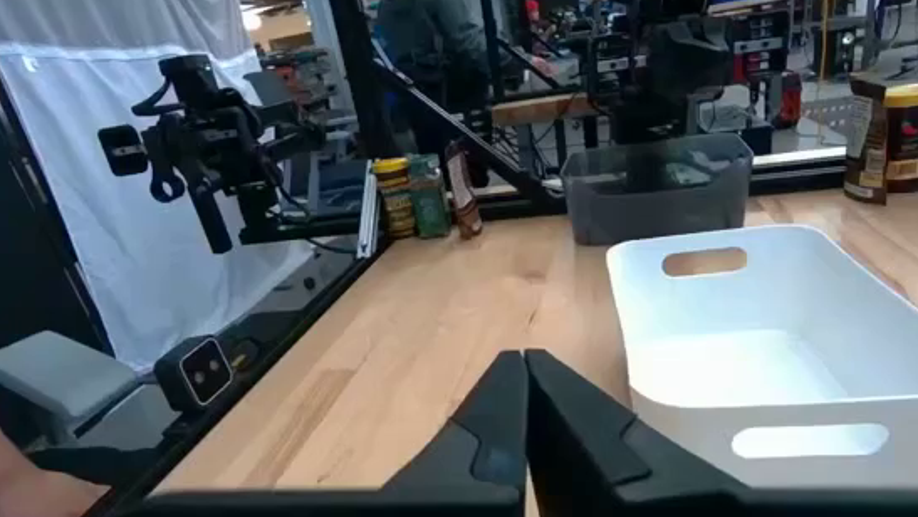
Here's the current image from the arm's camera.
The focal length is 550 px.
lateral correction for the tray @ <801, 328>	right
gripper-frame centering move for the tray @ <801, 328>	right: 23.0 centimetres, down: 10.9 centimetres
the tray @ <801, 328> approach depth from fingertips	25.3 centimetres
